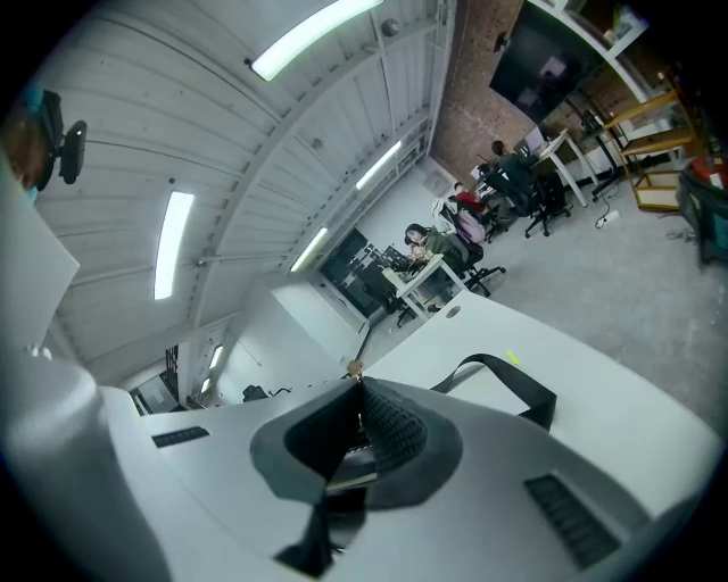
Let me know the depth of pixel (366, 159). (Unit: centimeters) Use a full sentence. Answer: Pixel (366, 159) sits 281.9 centimeters from the camera.
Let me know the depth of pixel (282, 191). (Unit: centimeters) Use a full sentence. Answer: Pixel (282, 191) sits 210.3 centimeters from the camera.
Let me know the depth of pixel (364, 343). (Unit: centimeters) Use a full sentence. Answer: Pixel (364, 343) sits 418.5 centimeters from the camera.
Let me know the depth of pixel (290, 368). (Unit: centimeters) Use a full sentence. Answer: Pixel (290, 368) sits 339.1 centimeters from the camera.
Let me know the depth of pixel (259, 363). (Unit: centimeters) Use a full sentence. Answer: Pixel (259, 363) sits 360.2 centimeters from the camera.
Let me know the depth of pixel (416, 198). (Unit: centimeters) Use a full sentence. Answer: Pixel (416, 198) sits 395.6 centimeters from the camera.
